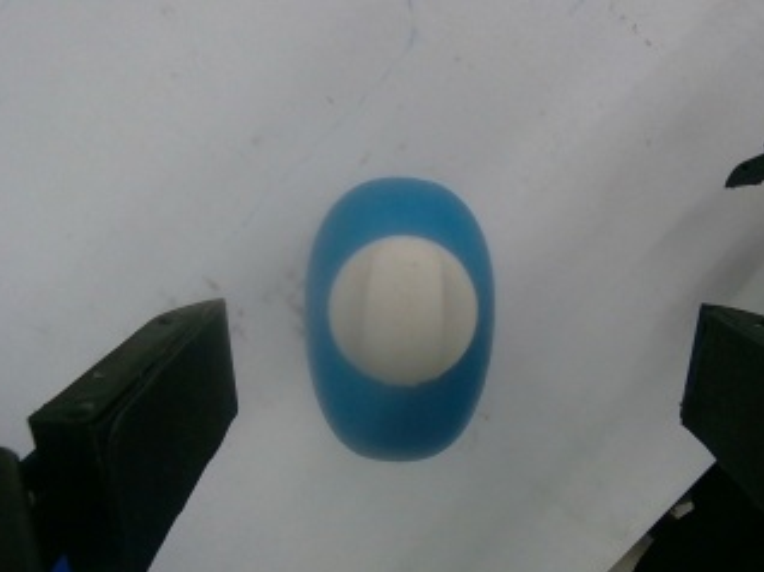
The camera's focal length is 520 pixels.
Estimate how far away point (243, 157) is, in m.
0.296
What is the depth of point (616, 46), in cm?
30.0
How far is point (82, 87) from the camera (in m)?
0.292
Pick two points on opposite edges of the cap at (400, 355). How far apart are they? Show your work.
Physical size: about 8.0 cm
Edge pixels: (400, 179), (400, 460)
Apparent size = 460 - 179 = 281 px
